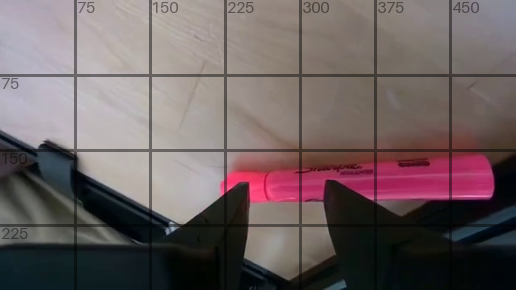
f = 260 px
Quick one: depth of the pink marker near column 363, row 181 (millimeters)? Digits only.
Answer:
119
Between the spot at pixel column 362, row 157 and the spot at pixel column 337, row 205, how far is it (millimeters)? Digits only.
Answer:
55
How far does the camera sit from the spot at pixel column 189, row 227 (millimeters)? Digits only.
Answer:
66
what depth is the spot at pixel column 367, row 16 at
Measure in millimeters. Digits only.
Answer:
93
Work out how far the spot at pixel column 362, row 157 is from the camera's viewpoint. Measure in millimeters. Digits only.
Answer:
135
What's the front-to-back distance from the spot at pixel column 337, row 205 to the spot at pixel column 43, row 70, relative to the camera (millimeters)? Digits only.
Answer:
66
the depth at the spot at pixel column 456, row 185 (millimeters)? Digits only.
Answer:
107
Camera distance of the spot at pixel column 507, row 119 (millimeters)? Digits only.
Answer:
102
